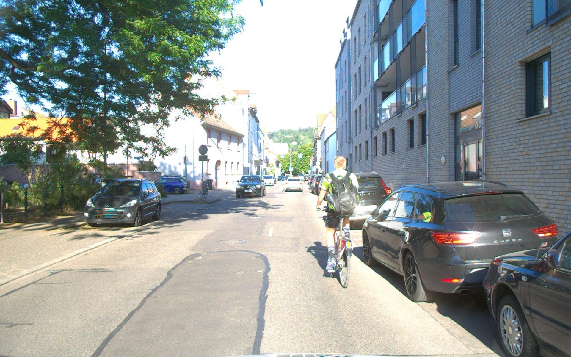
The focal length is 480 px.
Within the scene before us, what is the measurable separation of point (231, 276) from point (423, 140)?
1413 centimetres

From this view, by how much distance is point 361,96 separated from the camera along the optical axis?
3662 cm

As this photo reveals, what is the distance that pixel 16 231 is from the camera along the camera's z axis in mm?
13345

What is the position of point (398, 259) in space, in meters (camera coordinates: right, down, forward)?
(1.57, 1.16, 6.96)

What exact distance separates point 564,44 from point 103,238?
37.5ft

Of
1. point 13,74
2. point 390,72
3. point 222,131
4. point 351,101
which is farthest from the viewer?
point 222,131

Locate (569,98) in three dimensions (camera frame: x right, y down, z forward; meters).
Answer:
(5.16, -1.35, 8.86)

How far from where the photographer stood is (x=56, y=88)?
20.6 m

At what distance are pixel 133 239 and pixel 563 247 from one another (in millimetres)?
10965

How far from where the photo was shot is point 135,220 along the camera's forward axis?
15631 mm

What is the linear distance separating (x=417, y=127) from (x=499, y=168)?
8.23m

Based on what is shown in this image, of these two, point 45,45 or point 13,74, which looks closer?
point 45,45

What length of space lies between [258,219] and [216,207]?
7.77 meters

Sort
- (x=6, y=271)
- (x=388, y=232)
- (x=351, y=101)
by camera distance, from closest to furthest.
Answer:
(x=388, y=232) < (x=6, y=271) < (x=351, y=101)

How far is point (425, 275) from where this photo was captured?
5.91m

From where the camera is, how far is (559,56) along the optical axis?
9.16 metres

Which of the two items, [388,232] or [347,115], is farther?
[347,115]

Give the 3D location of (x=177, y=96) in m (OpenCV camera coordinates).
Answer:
(-4.18, -2.78, 17.73)

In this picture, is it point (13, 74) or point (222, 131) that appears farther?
point (222, 131)

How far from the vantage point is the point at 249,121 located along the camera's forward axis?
255ft

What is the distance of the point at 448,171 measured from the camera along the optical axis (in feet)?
52.4

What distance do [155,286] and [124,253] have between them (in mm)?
3430

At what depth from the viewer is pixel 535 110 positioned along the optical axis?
1066 centimetres
